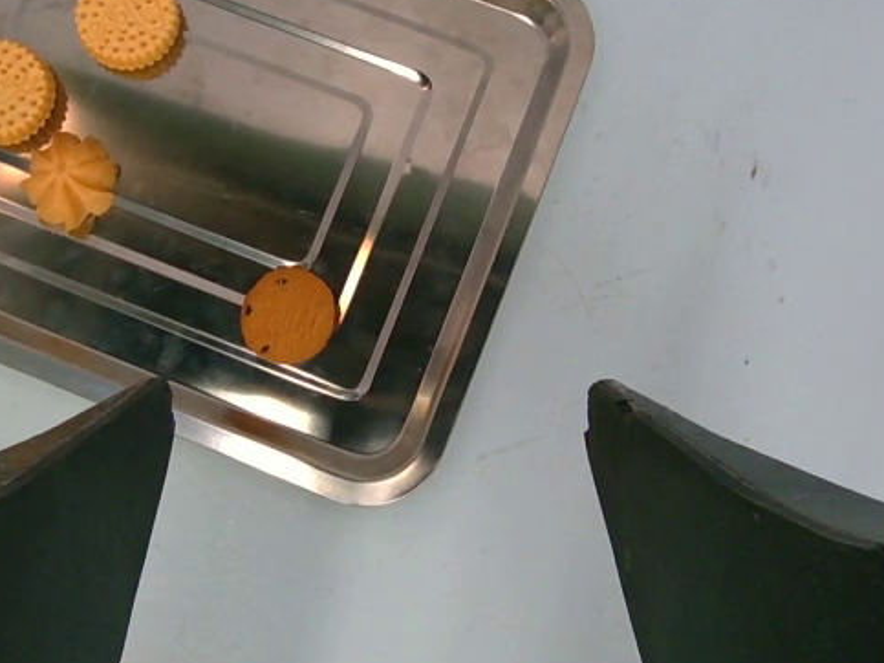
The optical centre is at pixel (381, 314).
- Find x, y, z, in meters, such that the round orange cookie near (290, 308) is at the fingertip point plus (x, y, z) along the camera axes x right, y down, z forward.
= [-0.039, -0.019, 0.167]
